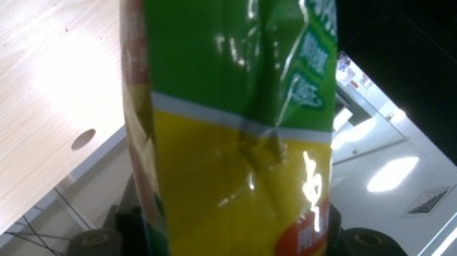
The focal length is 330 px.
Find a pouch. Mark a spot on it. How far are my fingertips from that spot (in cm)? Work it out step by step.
Where the fingertips would meet: at (207, 183), depth ≈ 11.2 cm
Pouch: at (232, 171), depth ≈ 6.0 cm
Ahead = object depth - fingertip depth = 6.0 - 11.2 = -5.2 cm
Right of the fingertips ≈ 0.1 cm
Down from the fingertips ≈ -0.5 cm
Total distance = sqrt(ahead^2 + right^2 + down^2) = sqrt((-5.2)^2 + 0.1^2 + (-0.5)^2) = 5.2 cm
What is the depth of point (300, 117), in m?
0.060
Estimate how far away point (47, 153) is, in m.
0.514
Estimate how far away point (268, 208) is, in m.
0.063
